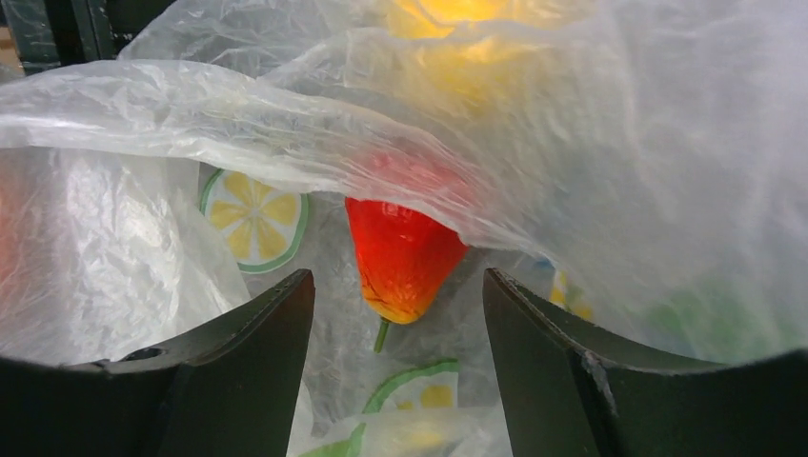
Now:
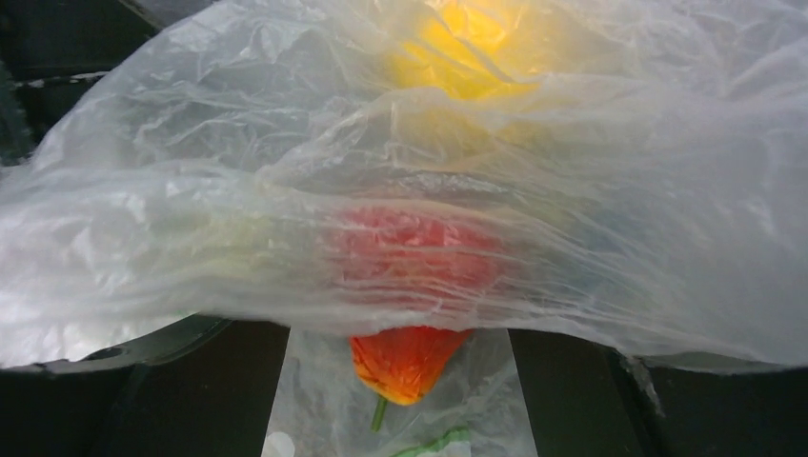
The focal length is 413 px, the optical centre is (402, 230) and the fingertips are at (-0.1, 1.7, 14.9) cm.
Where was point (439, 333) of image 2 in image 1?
[430, 254]
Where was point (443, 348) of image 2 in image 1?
[436, 271]
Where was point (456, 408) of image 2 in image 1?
[448, 335]
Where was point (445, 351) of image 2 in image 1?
[438, 275]
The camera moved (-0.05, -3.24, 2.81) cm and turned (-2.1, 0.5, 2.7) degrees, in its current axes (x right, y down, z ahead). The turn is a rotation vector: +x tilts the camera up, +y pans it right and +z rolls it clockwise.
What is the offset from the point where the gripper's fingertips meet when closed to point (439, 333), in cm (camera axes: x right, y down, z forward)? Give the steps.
Match in image 1: (430, 254)
Lens distortion: small
With the camera's turn undone = (430, 254) rotated by (2.1, -0.5, -2.7) degrees = (427, 238)
Shift in y = 238 - 333 = -95 px
Pixels from centre = 238 - 230 = 8 px
Depth = (focal length * move down - pixels from centre * move ahead) / shift = (413 * (-3.24) - 8 * 2.81) / (-95) = (-1338.12 - 22.48) / (-95) = -1360.6 / (-95) = 14.3 cm
Right of the camera = (x - centre x) * depth / focal length = (439 - 402) * 14.3 / 413 = 1.3 cm
Down from the camera = (y - centre y) * depth / focal length = (333 - 230) * 14.3 / 413 = 3.6 cm
From the fingertips = (right, down, depth) - fingertips = (1.3, 3.6, 14.3) - (-0.1, 1.7, 14.9) = (1.4, 1.9, -0.6) cm
Would closing now pinch that exact spot? yes
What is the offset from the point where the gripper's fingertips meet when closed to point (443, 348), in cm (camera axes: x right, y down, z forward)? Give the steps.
Match in image 1: (436, 271)
Lens distortion: small
With the camera's turn undone = (436, 271) rotated by (2.1, -0.5, -2.7) degrees = (434, 254)
Shift in y = 254 - 348 = -94 px
Pixels from centre = 254 - 230 = 24 px
Depth = (focal length * move down - pixels from centre * move ahead) / shift = (413 * (-3.24) - 24 * 2.81) / (-94) = (-1338.12 - 67.44) / (-94) = -1405.56 / (-94) = 15.0 cm
Right of the camera = (x - centre x) * depth / focal length = (443 - 402) * 15.0 / 413 = 1.5 cm
Down from the camera = (y - centre y) * depth / focal length = (348 - 230) * 15.0 / 413 = 4.3 cm
From the fingertips = (right, down, depth) - fingertips = (1.5, 4.3, 15.0) - (-0.1, 1.7, 14.9) = (1.6, 2.6, 0.1) cm
Would closing now pinch that exact spot? maybe
